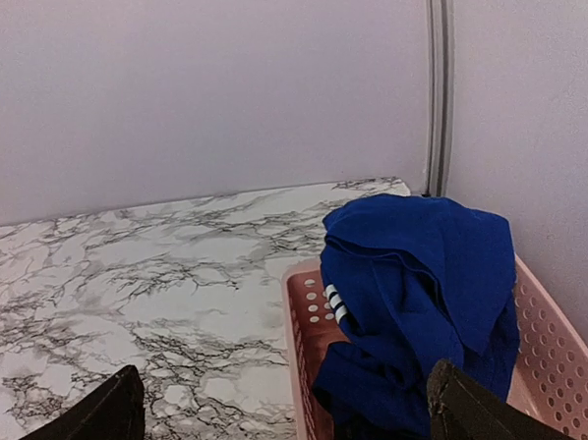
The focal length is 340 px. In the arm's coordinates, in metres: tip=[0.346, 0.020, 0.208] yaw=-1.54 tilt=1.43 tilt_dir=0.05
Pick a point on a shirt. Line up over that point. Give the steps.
Shirt: at (418, 285)
Where the gripper would land: below the picture
Error right in the picture ≈ 0.078 m
Error up in the picture ≈ 0.094 m
Picture right, in the arm's axes = (cos(yaw), sin(yaw)) = (cos(-1.54), sin(-1.54)) = (0.031, -1.000)
Picture up, in the arm's axes = (-sin(yaw), cos(yaw)) = (1.000, 0.031)
Move = error right × picture right + error up × picture up = 0.078 × (0.031, -1.000) + 0.094 × (1.000, 0.031) = (0.096, -0.075) m
New position = tip + move = (0.346, 0.020) + (0.096, -0.075) = (0.442, -0.055) m
Length of the move = √(0.096² + (-0.075)²) = 0.122 m
Lined up already (within 0.02 m)? 0.122 ≥ 0.02, so no
